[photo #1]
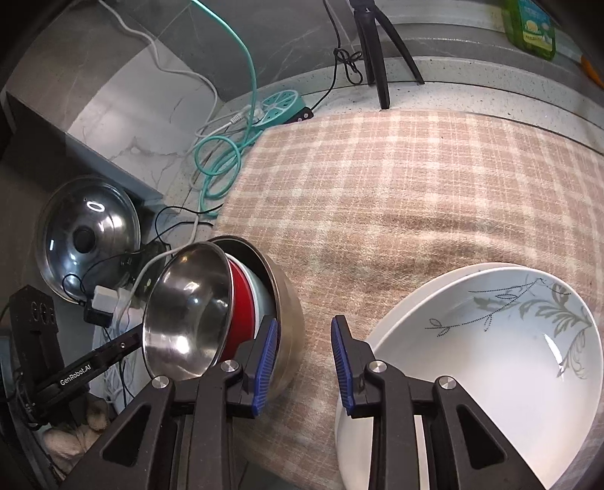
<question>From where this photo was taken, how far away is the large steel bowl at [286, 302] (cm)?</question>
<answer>14.1</answer>
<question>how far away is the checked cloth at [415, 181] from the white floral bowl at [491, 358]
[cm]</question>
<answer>16.2</answer>
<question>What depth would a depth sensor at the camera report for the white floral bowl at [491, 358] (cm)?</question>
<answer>10.3</answer>
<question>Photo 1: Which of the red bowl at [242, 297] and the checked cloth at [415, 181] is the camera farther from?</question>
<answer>checked cloth</answer>
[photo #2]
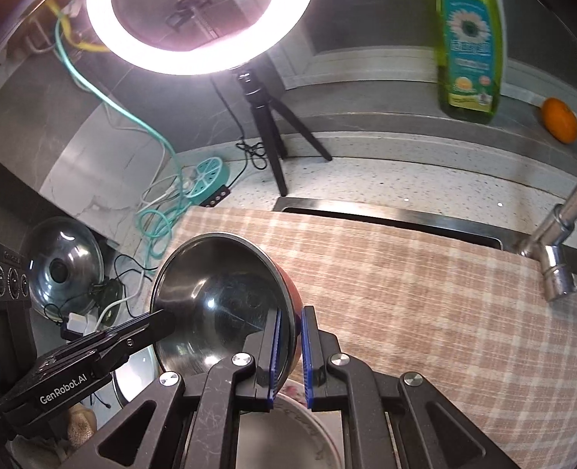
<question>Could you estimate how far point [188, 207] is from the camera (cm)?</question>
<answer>48.3</answer>
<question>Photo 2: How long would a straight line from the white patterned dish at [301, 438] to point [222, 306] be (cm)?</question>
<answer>15.4</answer>
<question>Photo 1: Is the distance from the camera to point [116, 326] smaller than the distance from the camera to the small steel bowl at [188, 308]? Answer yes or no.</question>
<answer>No</answer>
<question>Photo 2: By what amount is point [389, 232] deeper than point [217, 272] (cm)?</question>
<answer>9.4</answer>
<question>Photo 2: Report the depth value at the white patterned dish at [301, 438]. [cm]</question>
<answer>16.2</answer>
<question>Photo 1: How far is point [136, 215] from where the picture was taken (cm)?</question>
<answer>45.2</answer>
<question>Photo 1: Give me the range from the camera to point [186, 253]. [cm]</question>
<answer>16.7</answer>
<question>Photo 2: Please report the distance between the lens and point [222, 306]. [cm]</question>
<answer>16.2</answer>
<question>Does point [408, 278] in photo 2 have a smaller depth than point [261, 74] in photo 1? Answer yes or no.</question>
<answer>Yes</answer>
